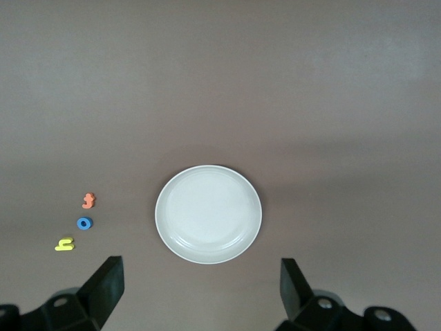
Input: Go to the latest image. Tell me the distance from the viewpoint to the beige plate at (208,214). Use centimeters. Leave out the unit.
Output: 51.7
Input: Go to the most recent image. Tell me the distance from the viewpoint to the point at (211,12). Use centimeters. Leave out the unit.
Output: 44.0
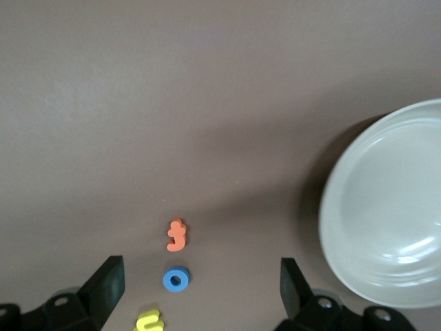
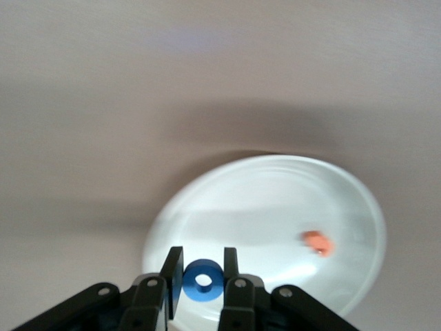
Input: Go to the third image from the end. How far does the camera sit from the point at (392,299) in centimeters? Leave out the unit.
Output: 57.3
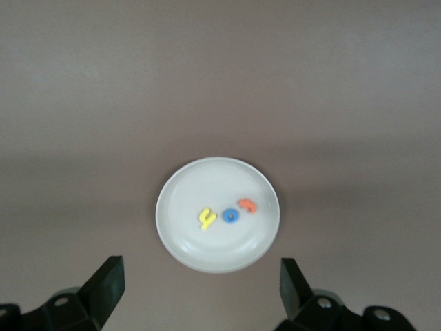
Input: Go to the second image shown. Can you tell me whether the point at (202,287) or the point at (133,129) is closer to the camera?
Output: point at (133,129)
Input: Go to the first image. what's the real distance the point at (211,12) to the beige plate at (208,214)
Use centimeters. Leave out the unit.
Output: 35.4
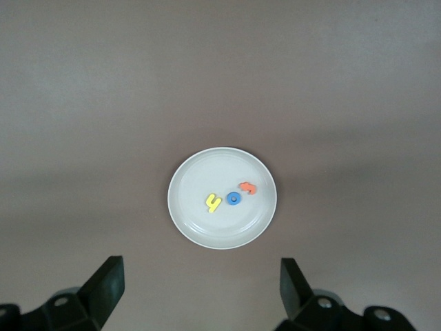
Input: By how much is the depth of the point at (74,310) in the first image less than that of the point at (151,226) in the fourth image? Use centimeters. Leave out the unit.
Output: 35.0
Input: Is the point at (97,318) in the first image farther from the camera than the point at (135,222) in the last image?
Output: No
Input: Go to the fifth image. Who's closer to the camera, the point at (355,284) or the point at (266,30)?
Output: point at (266,30)
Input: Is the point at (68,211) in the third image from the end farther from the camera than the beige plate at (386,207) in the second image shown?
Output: No
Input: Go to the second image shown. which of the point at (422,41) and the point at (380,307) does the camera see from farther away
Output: point at (422,41)
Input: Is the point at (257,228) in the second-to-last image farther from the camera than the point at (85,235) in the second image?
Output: Yes
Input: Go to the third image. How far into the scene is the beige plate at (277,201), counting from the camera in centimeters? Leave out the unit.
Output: 22.3
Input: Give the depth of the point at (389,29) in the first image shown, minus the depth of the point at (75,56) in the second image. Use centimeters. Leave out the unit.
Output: 23.1
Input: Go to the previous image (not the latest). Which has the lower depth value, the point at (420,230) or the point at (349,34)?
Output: point at (349,34)
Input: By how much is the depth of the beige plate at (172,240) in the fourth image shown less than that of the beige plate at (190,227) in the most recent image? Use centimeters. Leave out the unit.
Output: 6.7
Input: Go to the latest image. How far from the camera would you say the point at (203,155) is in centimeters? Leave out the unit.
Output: 47.4
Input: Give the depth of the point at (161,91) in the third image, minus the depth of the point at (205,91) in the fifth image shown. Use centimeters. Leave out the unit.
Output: -27.1
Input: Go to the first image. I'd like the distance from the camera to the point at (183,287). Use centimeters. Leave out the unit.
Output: 55.6
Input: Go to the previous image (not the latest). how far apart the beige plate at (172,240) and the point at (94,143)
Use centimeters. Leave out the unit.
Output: 20.1
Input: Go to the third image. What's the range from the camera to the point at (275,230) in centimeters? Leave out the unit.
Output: 23.4
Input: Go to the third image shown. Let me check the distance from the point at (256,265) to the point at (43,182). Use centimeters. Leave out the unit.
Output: 19.2
